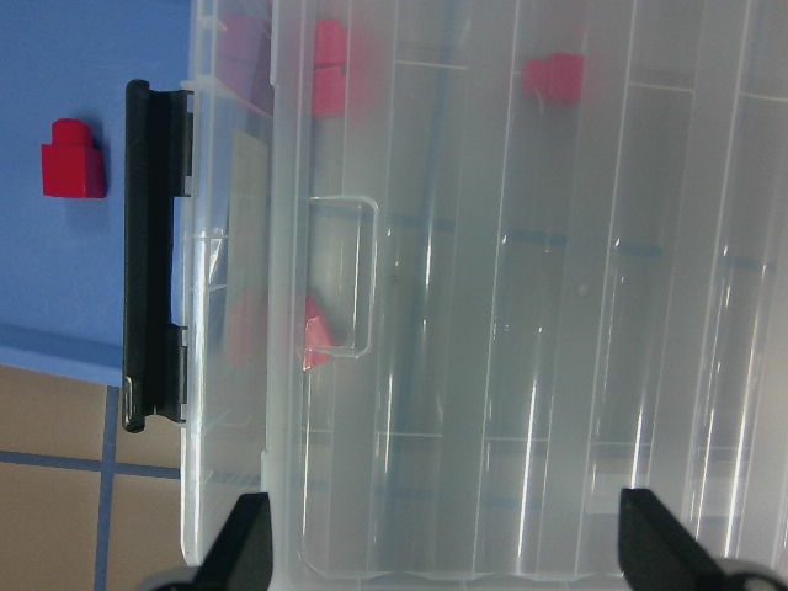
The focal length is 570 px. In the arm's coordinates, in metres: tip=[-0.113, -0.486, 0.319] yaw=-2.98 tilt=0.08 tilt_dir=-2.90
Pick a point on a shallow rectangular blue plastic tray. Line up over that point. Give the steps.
Shallow rectangular blue plastic tray: pixel (69, 54)
Going straight down, the gripper lands at: (384, 326)
Error right in the image ≈ -0.234 m
Error up in the image ≈ 0.217 m
Image right, in the arm's axes = (cos(yaw), sin(yaw)) = (cos(-2.98), sin(-2.98)) = (-0.987, -0.161)
Image up, in the arm's axes = (-sin(yaw), cos(yaw)) = (0.161, -0.987)
Move = error right × image right + error up × image up = -0.234 × (-0.987, -0.161) + 0.217 × (0.161, -0.987) = (0.266, -0.177) m
Goal = tip + move = (-0.113, -0.486) + (0.266, -0.177) = (0.153, -0.663) m
Distance to move = √(0.266² + (-0.177)²) = 0.320 m
Lined up already (within 0.02 m)? 0.320 ≥ 0.02, so no
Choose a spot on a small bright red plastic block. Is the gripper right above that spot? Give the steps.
Small bright red plastic block: pixel (72, 165)
Going straight down, the gripper lands at: (384, 326)
Error right in the image ≈ -0.226 m
Error up in the image ≈ 0.131 m
Image right, in the arm's axes = (cos(yaw), sin(yaw)) = (cos(-2.98), sin(-2.98)) = (-0.987, -0.161)
Image up, in the arm's axes = (-sin(yaw), cos(yaw)) = (0.161, -0.987)
Move = error right × image right + error up × image up = -0.226 × (-0.987, -0.161) + 0.131 × (0.161, -0.987) = (0.244, -0.093) m
Goal = tip + move = (-0.113, -0.486) + (0.244, -0.093) = (0.131, -0.579) m
Distance to move = √(0.244² + (-0.093)²) = 0.261 m
Lined up (within 0.02 m)? 0.261 ≥ 0.02, so no
